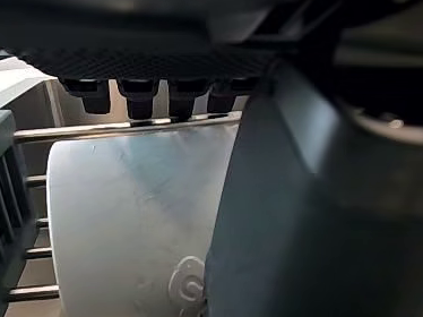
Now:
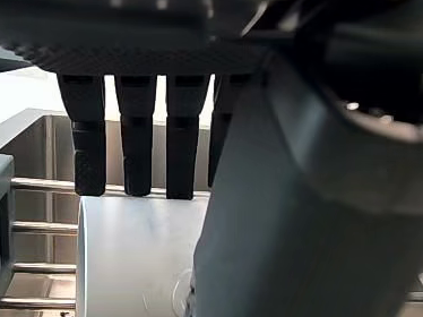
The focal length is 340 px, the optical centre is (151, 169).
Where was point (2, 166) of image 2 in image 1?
[1, 118]
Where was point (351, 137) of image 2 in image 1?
on the gripper
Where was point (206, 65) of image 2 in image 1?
on the gripper
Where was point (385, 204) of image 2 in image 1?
on the gripper
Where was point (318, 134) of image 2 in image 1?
on the gripper
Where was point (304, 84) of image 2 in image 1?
on the gripper
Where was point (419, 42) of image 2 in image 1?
on the gripper
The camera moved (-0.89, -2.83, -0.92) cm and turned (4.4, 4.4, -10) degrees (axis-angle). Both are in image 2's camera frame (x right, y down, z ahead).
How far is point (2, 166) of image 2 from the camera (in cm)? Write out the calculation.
In image 1: (1, 118)
Lens distortion: small
Corrected for the turn = (1, 118) rotated by (-4.4, -4.4, 10) degrees = (-20, 115)
Disparity in y = 115 - 166 = -51 px
Pixels from centre = 115 - 169 = -54 px
Depth = (focal length * move down - pixels from centre * move ahead) / disparity = (340 * (-2.83) - (-54) * (-0.92)) / (-51) = (-962.2 - 49.68) / (-51) = -1011.88 / (-51) = 19.8 cm
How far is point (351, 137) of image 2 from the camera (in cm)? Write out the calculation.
In image 1: it moves with the camera, so can't triangulate
Depth ≈ 4.3 cm
